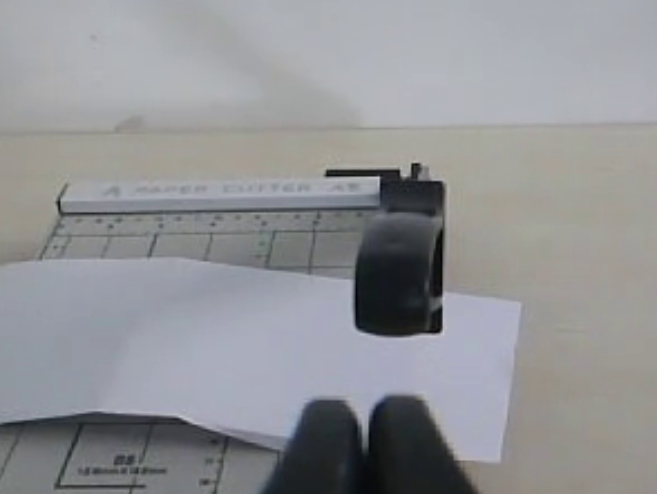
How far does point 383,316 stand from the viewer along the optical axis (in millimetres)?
252

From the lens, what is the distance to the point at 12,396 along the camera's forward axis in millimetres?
458

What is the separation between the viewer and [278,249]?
53.2 cm

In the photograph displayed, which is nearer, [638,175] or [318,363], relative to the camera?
[318,363]

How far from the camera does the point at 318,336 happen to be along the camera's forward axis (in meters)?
0.473

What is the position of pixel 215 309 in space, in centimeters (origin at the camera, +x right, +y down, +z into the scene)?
(-5.0, 2.7, 49.1)

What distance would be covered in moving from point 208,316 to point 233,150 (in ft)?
0.742

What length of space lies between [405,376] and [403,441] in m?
0.346

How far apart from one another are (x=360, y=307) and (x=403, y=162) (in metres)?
0.422

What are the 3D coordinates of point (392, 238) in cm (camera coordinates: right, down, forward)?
(1.5, -0.2, 26.4)

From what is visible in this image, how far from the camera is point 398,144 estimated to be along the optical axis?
0.688 metres

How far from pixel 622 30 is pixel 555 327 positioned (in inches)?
8.60

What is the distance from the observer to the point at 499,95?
2.249 feet

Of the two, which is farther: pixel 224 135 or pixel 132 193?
pixel 224 135

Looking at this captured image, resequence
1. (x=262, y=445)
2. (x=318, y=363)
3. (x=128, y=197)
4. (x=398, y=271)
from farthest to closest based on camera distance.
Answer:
1. (x=128, y=197)
2. (x=318, y=363)
3. (x=262, y=445)
4. (x=398, y=271)

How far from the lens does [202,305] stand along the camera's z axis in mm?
494

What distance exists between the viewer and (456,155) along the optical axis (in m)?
0.671

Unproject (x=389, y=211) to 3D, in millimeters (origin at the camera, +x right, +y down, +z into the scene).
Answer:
(31, -18, 549)

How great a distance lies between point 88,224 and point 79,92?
18.3 centimetres

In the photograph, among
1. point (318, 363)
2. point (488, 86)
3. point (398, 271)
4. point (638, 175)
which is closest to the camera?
point (398, 271)

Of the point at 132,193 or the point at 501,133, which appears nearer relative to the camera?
the point at 132,193

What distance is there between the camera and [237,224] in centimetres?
55.4

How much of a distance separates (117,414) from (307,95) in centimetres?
31.2
